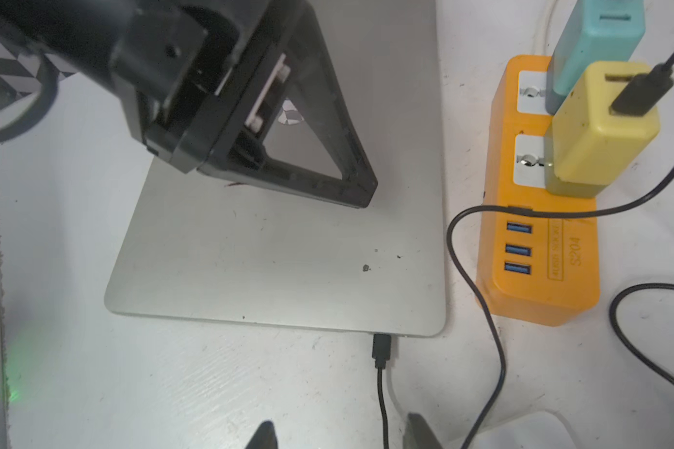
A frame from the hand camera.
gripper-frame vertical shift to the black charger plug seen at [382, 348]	down: 4.0 cm
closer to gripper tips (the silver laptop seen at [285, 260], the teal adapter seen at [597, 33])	the silver laptop
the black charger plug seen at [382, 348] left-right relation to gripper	right
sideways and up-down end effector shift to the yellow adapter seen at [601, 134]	right: 12.3 cm and up: 6.6 cm
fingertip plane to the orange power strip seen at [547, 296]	6.9 cm
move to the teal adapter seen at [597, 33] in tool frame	right: 13.4 cm, up: 10.3 cm and forward: 11.7 cm
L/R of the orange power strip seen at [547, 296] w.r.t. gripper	right
